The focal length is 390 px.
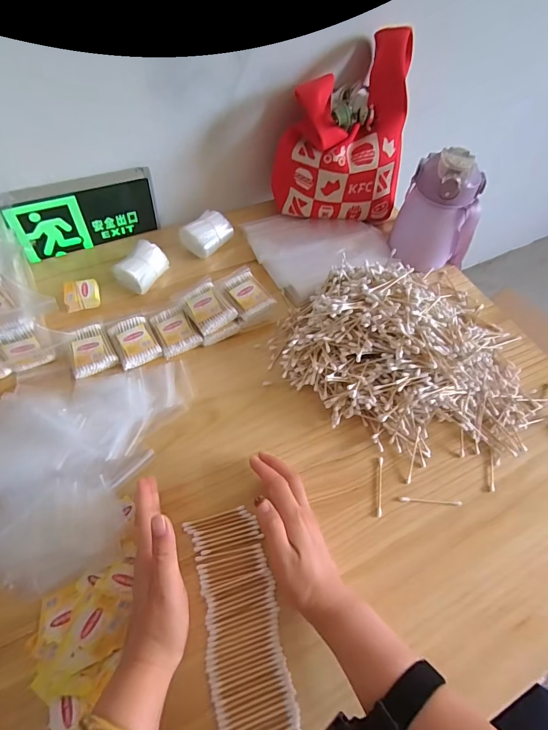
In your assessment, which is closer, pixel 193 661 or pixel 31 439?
pixel 193 661

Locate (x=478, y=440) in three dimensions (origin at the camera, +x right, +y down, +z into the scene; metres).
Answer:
(0.262, 0.097, 0.507)

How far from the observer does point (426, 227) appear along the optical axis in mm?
626

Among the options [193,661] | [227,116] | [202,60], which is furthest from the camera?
[227,116]

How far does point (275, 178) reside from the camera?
0.695 meters

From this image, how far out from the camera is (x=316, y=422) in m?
0.517

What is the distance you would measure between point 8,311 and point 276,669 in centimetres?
47.8

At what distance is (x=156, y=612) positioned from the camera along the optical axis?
0.313 meters

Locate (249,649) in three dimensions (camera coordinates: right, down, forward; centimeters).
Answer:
(-2.4, 27.2, 37.7)

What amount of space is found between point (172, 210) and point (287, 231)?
0.208 m

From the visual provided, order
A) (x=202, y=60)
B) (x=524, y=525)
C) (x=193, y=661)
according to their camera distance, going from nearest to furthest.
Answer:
1. (x=193, y=661)
2. (x=524, y=525)
3. (x=202, y=60)

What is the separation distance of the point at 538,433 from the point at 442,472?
0.148 metres

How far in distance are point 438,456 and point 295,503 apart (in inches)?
8.33

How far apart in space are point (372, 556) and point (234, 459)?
0.628 feet

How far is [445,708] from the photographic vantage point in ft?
0.891

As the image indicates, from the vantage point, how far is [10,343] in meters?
0.492

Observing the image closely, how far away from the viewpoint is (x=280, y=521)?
0.374 m

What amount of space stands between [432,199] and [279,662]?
24.00 inches

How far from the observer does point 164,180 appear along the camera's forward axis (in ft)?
2.198

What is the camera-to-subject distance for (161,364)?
21.35 inches

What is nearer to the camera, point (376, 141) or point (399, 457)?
point (399, 457)

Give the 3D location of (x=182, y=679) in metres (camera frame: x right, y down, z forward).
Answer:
(-0.085, 0.292, 0.367)

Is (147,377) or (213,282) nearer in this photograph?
(147,377)
